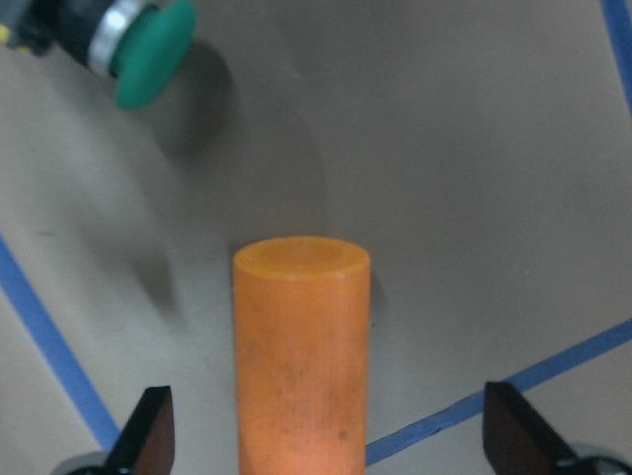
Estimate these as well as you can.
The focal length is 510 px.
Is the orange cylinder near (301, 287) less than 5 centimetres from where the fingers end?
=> yes
